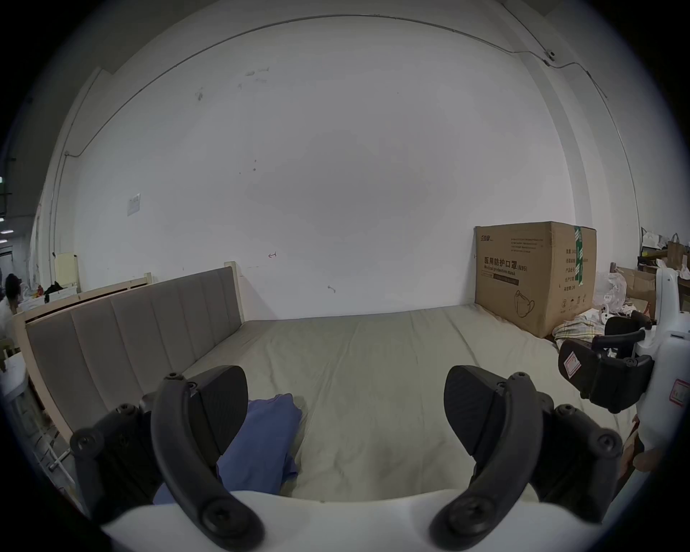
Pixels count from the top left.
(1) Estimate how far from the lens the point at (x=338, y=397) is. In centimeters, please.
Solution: Approx. 50.0 centimeters.
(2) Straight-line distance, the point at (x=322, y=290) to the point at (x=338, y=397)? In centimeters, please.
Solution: Approx. 72.4 centimeters.
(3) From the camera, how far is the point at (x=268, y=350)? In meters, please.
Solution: Approx. 0.790 meters.
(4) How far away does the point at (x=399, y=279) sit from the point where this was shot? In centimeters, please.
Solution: Approx. 115.7 centimeters.
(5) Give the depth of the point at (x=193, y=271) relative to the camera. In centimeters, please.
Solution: Approx. 115.4 centimeters.
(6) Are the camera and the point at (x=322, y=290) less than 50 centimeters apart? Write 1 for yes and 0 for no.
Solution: 0
